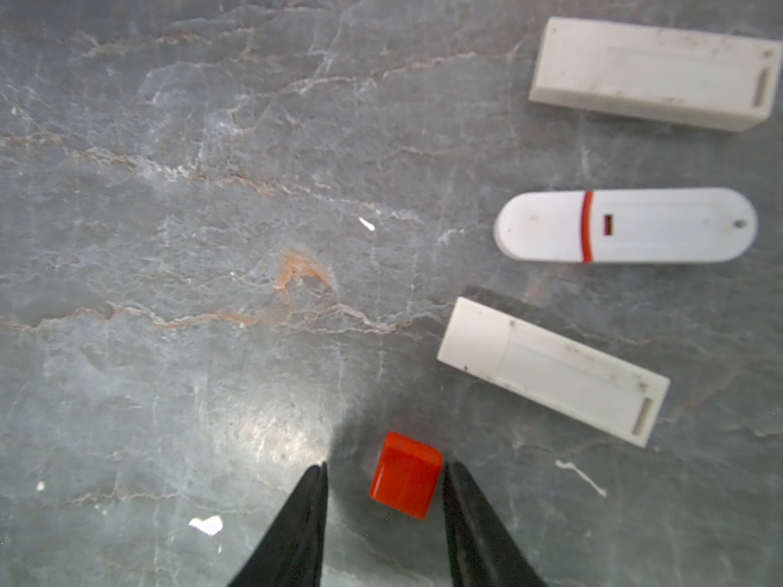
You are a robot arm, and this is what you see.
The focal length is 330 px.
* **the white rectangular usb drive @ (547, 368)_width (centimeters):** 1.8
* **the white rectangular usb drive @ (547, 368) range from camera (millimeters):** 87
